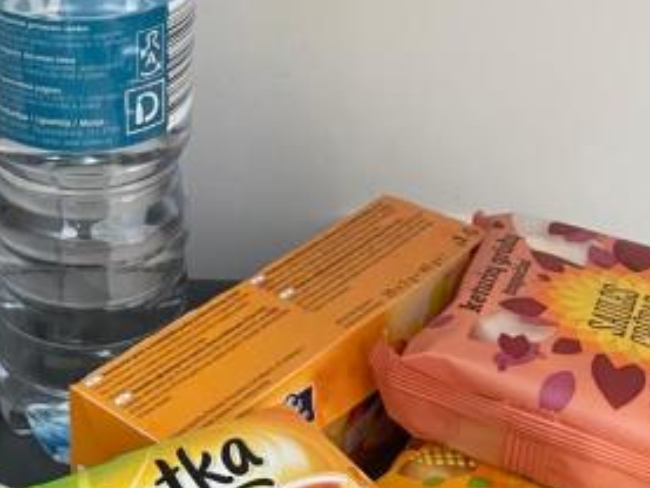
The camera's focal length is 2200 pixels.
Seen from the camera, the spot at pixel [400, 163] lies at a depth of 72.4 cm.
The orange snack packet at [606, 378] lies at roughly 56.2 cm from the camera.
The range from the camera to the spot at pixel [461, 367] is 56.6 cm.
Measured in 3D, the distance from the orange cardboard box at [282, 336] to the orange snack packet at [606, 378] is 8.5 cm.
